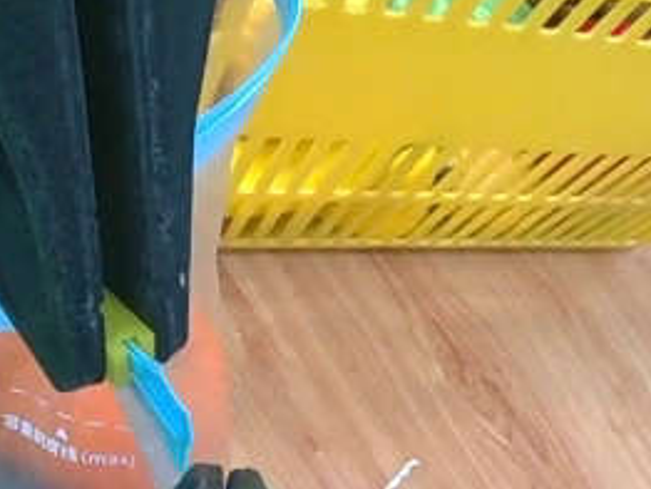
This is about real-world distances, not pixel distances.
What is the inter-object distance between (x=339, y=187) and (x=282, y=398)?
10.4 centimetres

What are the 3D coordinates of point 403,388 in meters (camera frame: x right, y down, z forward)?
(0.040, 0.074, 0.492)

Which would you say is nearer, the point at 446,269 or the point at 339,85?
the point at 339,85

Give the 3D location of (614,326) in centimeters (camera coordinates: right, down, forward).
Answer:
(16.9, 4.9, 57.7)

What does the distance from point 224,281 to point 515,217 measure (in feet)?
0.519

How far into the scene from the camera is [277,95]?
36.6cm

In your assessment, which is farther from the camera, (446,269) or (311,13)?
(446,269)

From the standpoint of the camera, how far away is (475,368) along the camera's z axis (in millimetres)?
518

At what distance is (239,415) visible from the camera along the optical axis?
447 millimetres

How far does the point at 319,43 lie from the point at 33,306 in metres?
0.219

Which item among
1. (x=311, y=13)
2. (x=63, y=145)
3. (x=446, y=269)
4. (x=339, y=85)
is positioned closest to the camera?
(x=63, y=145)

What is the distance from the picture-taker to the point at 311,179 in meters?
0.436

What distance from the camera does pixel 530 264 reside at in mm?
577

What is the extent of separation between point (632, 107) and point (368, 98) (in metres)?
0.126

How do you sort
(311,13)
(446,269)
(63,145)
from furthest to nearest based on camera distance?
(446,269), (311,13), (63,145)

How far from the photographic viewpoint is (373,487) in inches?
17.88

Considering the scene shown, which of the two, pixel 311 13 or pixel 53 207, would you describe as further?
pixel 311 13

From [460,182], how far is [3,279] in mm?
344

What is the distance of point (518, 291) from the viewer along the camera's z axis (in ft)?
1.840

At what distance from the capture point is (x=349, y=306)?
506mm

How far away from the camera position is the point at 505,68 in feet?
1.249

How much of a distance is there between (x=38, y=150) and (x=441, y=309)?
425 mm

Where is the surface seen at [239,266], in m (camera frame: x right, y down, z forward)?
(-0.044, 0.012, 0.492)
